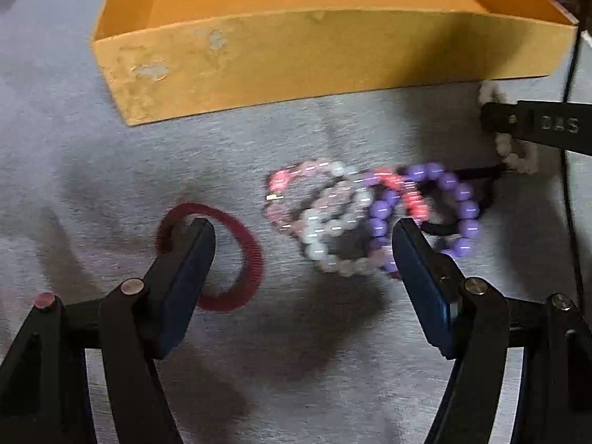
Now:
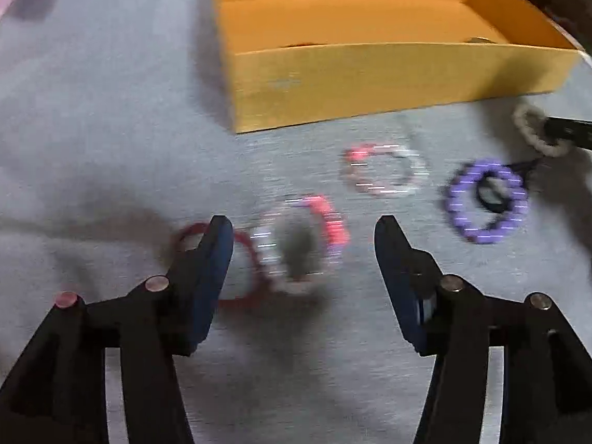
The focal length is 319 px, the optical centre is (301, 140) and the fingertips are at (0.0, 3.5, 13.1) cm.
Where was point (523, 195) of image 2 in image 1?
[472, 213]
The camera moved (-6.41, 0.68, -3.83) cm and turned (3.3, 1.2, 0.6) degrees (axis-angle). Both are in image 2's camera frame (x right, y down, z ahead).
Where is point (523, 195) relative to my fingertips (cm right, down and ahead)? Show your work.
Match in image 1: (472, 213)
Lens distortion: too large to triangulate
Estimated depth ≈ 17.4 cm
Right of the camera ≈ 14.9 cm
Down from the camera ≈ 3.7 cm
From the fingertips = (right, down, depth) - fingertips = (14.9, 3.7, 17.4) - (0.0, 3.5, 13.1) = (14.9, 0.2, 4.3) cm
Between the fingers? no
